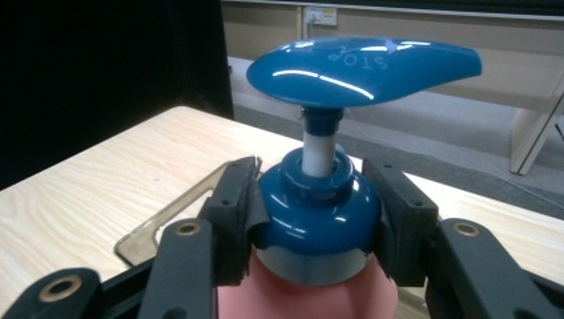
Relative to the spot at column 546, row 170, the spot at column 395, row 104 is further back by 68 centimeters.
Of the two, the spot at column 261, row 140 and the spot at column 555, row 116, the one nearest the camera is the spot at column 261, row 140.
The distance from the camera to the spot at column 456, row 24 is 127 centimeters.
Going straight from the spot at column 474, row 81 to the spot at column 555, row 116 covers 35 centimeters.
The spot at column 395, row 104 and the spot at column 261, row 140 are 191 centimeters apart.
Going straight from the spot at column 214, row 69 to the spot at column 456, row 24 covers 115 centimeters.
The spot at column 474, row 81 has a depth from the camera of 135 centimeters.
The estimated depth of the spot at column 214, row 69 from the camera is 148 centimeters.
